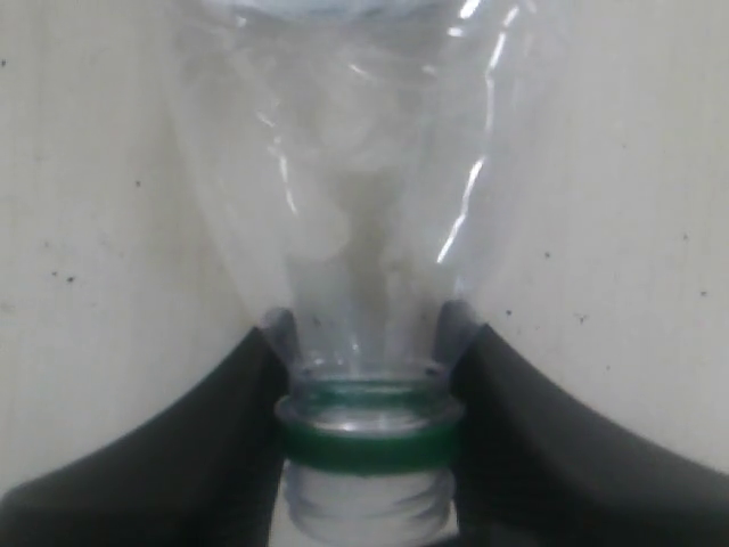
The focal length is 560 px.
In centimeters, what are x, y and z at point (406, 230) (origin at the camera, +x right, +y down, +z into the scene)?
(1.0, -0.4, 13.2)

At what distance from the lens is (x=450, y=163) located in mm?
132

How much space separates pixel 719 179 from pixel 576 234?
33 millimetres

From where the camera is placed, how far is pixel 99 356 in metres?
0.136

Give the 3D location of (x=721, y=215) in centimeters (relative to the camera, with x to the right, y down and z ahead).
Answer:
(8.1, -0.7, 12.7)

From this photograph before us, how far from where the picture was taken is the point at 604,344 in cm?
12.9

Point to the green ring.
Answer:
(367, 445)

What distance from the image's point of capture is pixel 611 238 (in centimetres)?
12.9

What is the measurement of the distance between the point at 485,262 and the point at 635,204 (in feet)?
0.118

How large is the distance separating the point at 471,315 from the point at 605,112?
2.18 inches

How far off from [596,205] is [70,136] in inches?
4.93

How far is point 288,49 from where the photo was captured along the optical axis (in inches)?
5.22

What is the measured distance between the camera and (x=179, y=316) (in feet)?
0.442

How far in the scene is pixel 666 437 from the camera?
128 mm

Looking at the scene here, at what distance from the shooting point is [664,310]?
0.128m
